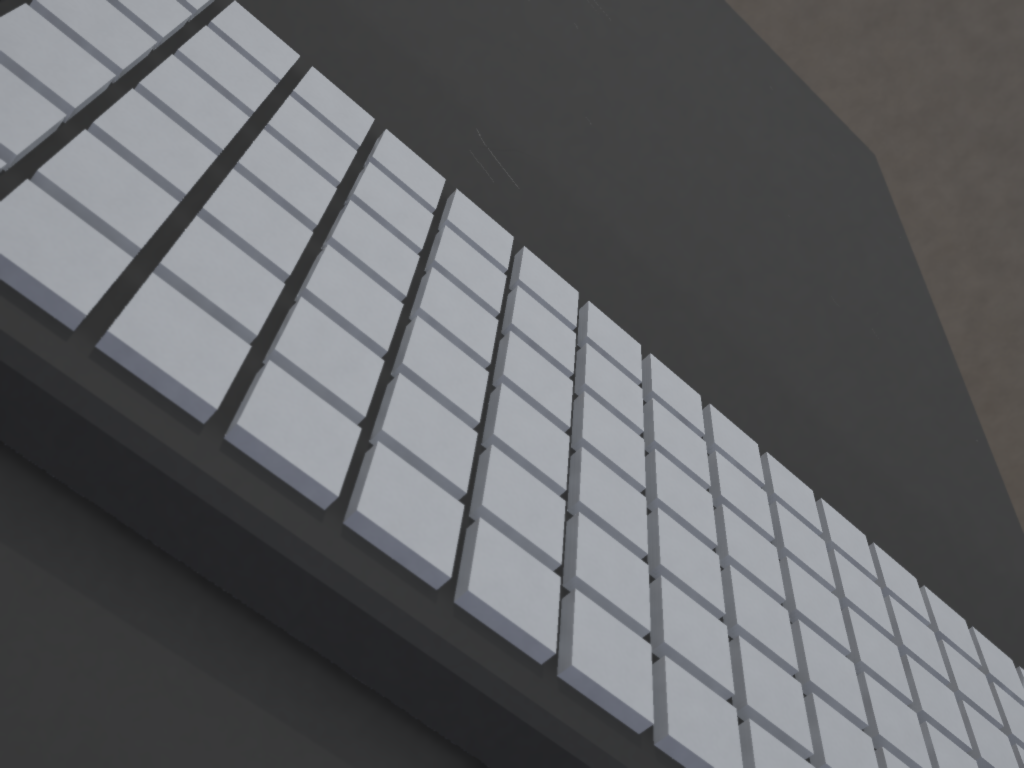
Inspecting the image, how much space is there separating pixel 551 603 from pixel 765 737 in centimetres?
4.6

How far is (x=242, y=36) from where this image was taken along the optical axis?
0.222 m

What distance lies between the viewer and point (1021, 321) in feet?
10.445

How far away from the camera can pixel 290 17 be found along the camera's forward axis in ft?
0.961

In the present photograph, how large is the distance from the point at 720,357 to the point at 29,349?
0.250 metres

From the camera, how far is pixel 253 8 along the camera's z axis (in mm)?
280

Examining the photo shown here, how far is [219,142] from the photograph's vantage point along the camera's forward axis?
7.48 inches

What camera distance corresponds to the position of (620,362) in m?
0.248

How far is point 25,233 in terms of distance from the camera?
0.143 metres

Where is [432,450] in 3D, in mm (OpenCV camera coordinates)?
(-12, 10, 175)

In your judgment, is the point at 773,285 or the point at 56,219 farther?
the point at 773,285

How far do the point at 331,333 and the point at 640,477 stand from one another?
0.232ft

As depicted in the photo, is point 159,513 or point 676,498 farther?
point 676,498

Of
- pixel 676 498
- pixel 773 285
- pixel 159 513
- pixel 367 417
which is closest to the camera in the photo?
pixel 159 513

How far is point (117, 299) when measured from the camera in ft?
0.497

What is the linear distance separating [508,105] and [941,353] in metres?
0.336

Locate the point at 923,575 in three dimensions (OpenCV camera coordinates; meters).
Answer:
(0.124, 0.058, 0.355)

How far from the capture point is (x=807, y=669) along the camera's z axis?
21.5cm

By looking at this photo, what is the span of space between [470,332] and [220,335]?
0.061m

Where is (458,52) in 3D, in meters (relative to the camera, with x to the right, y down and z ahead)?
(-0.017, -0.104, 0.370)

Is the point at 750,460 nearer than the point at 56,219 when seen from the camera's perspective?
No

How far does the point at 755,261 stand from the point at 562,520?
0.296m

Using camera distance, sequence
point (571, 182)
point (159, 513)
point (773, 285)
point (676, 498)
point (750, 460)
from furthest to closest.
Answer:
point (773, 285), point (571, 182), point (750, 460), point (676, 498), point (159, 513)
